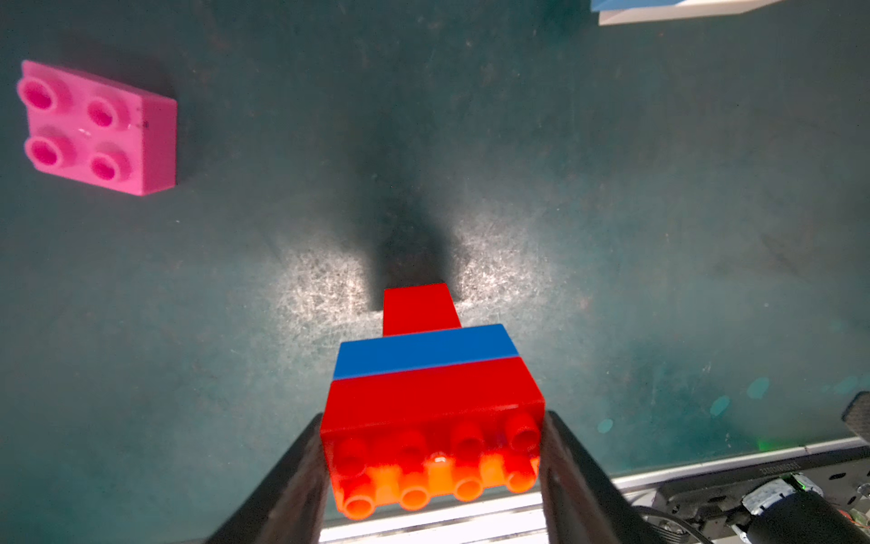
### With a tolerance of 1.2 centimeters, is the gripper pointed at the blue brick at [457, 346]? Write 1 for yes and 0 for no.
0

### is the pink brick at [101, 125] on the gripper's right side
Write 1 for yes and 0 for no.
0

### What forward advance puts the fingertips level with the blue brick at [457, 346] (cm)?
~1.5 centimeters

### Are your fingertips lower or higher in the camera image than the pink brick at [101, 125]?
lower

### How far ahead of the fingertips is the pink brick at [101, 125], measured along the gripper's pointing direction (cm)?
~4.6 centimeters

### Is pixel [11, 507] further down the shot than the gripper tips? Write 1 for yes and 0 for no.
1

